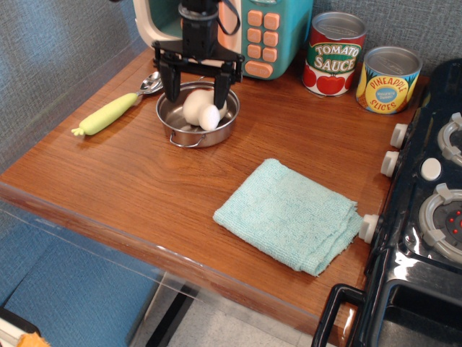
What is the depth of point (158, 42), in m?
0.484
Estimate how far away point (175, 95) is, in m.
0.518
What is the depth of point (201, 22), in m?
0.436
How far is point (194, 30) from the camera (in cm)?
45.1
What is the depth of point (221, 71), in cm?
47.6
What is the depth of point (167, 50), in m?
0.476
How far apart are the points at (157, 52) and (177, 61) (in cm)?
2.5
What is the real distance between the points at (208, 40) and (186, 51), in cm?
2.8
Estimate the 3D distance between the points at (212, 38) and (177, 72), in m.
0.062
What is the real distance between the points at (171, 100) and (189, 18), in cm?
10.8
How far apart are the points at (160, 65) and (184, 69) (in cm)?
2.7
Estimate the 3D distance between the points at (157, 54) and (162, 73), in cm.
2.1
